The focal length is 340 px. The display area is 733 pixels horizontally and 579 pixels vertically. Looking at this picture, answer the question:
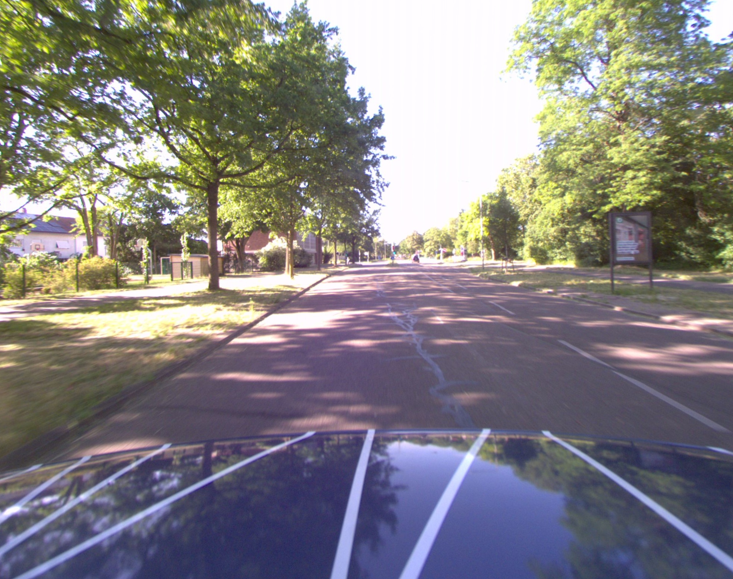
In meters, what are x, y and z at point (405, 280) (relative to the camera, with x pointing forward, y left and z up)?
(21.83, -2.52, 0.66)

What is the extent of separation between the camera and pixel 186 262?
28.4 m

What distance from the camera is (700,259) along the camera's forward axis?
19.9m

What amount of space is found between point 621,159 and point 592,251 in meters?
11.4

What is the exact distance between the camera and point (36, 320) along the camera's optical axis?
10082 mm

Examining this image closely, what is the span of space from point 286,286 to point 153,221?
31.9 metres

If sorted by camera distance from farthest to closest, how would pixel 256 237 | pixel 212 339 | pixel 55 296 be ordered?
pixel 256 237
pixel 55 296
pixel 212 339

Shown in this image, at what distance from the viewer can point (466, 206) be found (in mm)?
67548

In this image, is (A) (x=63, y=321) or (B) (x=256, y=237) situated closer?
(A) (x=63, y=321)

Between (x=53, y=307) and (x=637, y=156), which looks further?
(x=637, y=156)

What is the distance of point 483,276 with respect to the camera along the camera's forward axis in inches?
1027

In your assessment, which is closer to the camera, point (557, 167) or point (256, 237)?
point (557, 167)

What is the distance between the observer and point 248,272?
3791cm

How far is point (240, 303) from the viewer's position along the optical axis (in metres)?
12.8

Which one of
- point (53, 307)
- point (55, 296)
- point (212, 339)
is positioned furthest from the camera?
point (55, 296)

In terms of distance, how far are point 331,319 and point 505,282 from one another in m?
14.4

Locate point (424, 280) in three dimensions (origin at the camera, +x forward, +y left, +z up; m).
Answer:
(21.01, -3.57, 0.58)

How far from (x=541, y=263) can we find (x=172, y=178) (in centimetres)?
3621

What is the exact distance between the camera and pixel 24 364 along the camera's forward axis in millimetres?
5714

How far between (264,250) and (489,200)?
35.6 metres

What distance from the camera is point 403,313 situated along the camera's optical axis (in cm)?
980

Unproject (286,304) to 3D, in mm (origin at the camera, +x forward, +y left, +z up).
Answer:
(12642, 2942, -514)

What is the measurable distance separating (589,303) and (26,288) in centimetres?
2325
